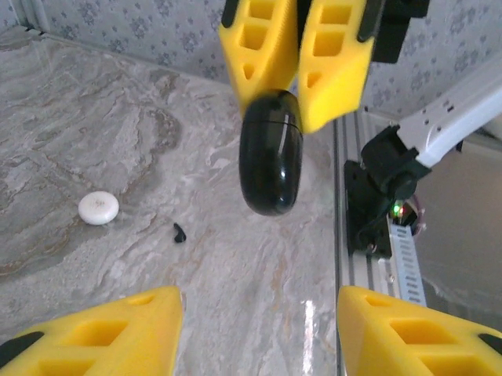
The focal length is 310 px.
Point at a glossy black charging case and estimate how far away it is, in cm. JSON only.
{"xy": [271, 160], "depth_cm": 10.0}
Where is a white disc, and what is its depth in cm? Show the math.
Pixel: (99, 207)
Opposite edges: (78, 208), (118, 208)
Size in pixels = 118 - 78 = 40 px
True size: about 5.0 cm
Depth = focal length * true size / size in pixels = 310 * 5.0 / 40 = 38.8 cm
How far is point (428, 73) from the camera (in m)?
0.659
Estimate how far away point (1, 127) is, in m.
0.476
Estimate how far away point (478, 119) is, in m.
0.359
